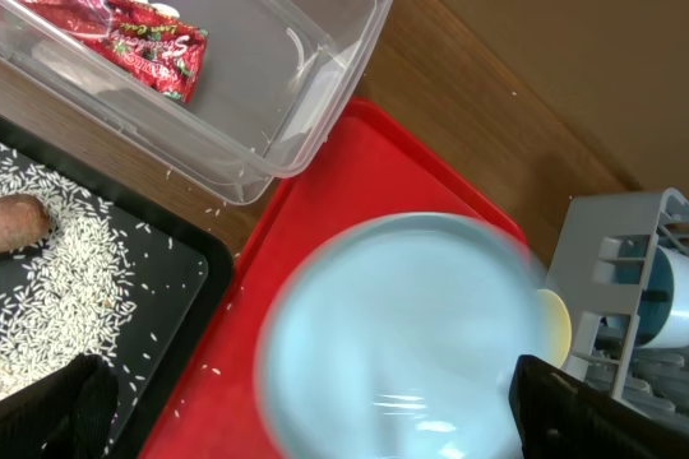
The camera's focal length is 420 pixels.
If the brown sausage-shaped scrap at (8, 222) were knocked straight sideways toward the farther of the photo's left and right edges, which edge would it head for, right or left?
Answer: right
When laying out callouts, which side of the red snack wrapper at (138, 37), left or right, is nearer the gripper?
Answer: right
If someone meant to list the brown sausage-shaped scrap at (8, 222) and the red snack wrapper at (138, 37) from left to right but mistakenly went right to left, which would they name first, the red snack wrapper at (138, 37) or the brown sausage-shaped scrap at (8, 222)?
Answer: the red snack wrapper
